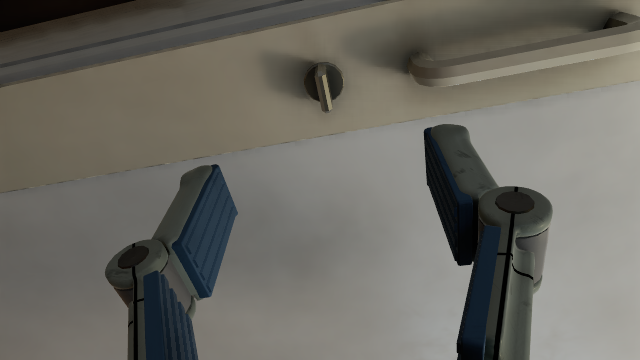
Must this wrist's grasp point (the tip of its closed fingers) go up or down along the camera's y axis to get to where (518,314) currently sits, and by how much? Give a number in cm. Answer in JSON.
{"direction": "down", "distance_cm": 2.2}

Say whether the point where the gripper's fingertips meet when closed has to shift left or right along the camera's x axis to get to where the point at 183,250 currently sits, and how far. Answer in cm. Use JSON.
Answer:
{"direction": "left", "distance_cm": 3.7}

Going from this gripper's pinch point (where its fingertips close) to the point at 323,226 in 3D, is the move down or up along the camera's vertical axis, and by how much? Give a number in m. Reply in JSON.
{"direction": "down", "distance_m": 0.032}

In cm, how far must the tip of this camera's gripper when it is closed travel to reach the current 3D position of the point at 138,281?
6.2

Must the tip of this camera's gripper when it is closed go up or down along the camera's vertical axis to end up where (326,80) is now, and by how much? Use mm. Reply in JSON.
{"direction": "up", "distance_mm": 56}

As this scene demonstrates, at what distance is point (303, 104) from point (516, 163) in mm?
147

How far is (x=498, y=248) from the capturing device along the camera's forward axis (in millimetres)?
75

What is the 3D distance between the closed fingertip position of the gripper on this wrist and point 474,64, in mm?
112

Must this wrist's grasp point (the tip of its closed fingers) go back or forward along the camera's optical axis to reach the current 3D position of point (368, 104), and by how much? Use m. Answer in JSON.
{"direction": "forward", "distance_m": 0.101}

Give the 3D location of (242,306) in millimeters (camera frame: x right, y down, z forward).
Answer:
(-69, 112, 335)

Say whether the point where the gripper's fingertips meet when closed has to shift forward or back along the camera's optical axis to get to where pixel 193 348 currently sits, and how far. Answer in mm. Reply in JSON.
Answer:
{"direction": "back", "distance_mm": 36}

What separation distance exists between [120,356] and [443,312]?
0.320 m

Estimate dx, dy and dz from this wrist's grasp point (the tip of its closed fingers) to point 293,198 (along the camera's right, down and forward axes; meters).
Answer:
(-0.020, 0.011, 0.143)

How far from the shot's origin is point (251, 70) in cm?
21.9

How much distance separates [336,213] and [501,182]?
116 millimetres

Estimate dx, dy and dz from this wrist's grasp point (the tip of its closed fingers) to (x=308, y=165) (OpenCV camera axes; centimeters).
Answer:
(-0.9, -1.2, 12.8)

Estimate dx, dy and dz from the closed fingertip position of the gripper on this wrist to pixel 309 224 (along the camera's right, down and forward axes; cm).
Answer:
(-0.9, 3.1, 15.6)

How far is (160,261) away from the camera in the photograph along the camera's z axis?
0.094 metres

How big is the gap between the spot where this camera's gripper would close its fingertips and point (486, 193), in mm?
54

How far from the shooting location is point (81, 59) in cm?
22.7
